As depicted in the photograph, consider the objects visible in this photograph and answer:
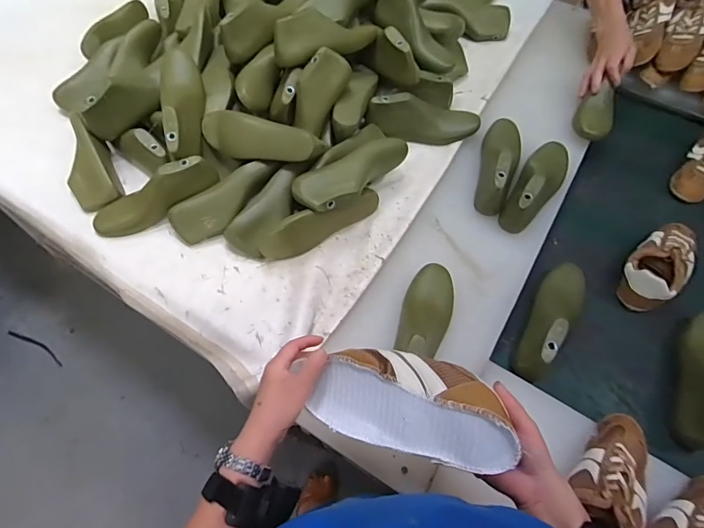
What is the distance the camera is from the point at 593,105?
97.6 cm

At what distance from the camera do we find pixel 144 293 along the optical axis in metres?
0.710

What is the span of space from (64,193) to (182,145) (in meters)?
0.278

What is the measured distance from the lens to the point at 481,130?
3.064 feet

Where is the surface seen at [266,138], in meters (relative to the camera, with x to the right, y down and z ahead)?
(-0.156, -0.226, 0.738)

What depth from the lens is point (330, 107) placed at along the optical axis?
81.3 cm

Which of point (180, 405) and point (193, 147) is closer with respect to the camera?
point (193, 147)

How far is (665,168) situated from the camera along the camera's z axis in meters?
1.017

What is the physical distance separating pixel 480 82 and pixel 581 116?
24.2 cm

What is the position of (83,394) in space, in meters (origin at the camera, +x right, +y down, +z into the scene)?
(-0.909, 0.441, 1.346)

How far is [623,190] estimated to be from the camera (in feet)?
3.279

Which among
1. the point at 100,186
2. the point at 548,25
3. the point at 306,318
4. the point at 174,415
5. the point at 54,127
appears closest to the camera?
the point at 306,318

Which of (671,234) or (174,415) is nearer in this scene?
(671,234)

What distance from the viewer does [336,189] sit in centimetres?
71.1

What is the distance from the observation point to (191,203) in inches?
28.90

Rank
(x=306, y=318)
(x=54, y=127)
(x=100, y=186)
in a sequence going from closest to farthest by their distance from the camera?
(x=306, y=318), (x=100, y=186), (x=54, y=127)

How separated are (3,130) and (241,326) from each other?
2.368 ft

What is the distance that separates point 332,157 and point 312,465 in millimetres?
958

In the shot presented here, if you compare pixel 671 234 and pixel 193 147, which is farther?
pixel 671 234

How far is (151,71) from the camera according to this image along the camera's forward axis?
800 mm

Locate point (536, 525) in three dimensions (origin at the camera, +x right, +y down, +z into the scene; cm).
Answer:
(14.2, 20.3, 33.1)

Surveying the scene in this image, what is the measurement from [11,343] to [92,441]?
48.2 centimetres

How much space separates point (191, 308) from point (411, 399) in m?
0.433
